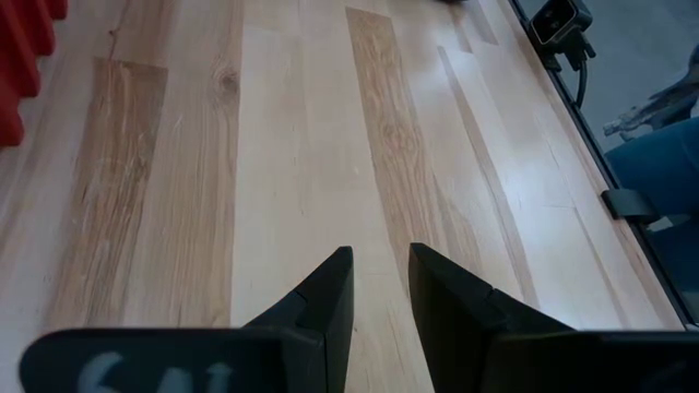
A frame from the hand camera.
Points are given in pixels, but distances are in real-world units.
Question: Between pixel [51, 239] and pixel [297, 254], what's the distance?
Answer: 11.1 cm.

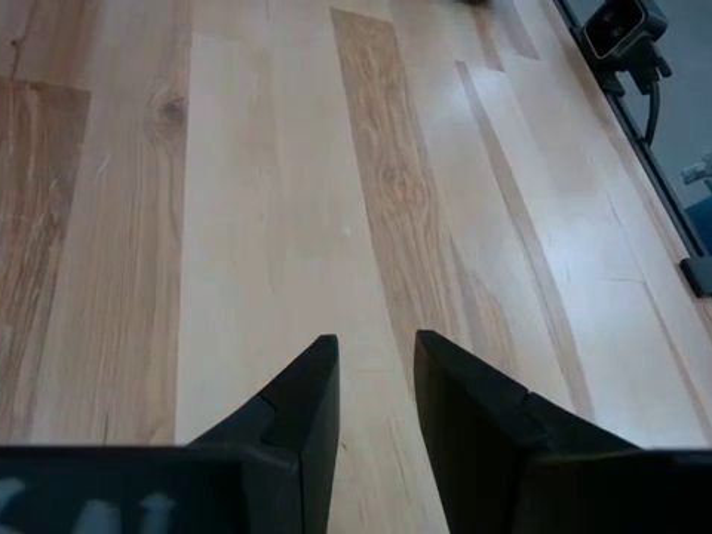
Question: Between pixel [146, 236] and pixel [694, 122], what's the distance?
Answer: 266.0 cm.

